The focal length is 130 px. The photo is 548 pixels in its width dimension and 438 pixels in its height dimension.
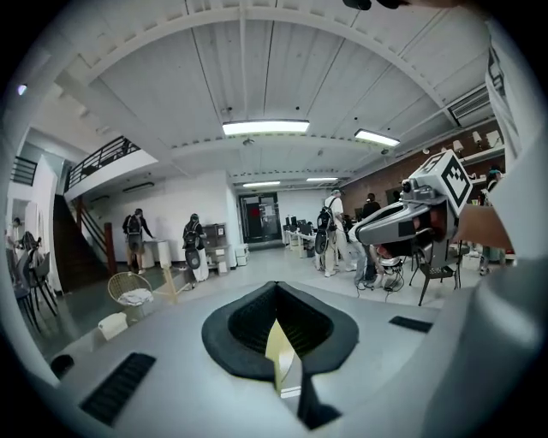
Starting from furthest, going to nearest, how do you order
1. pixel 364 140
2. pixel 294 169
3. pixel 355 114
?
pixel 294 169 > pixel 364 140 > pixel 355 114

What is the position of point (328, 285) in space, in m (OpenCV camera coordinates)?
(0.974, 1.230, 2.045)

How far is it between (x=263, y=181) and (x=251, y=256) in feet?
8.93

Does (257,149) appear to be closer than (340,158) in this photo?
Yes

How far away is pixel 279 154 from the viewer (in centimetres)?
319.5

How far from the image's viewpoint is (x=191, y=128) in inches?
70.36

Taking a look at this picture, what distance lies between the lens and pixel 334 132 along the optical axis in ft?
7.80

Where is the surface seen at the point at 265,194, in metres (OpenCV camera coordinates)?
(-0.350, -0.877, 5.028)

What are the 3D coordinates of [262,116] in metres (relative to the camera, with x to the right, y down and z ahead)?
(-0.192, -1.687, 1.845)

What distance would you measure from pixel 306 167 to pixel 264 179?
152.0 centimetres

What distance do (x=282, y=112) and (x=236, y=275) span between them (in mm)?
3621

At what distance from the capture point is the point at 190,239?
2.63 m

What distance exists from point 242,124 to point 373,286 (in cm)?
311.6

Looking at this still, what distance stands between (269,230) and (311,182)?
248.1 cm

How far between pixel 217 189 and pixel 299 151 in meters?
2.51

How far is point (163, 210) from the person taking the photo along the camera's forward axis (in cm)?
318.7

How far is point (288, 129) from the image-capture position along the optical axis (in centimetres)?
171.5

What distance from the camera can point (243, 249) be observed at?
12.478ft

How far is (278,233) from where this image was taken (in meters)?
4.97

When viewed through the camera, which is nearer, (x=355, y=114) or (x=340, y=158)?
(x=355, y=114)

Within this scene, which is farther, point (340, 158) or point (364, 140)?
point (340, 158)

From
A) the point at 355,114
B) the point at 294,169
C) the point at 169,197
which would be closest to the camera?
the point at 355,114

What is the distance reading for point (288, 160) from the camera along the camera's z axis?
3600mm
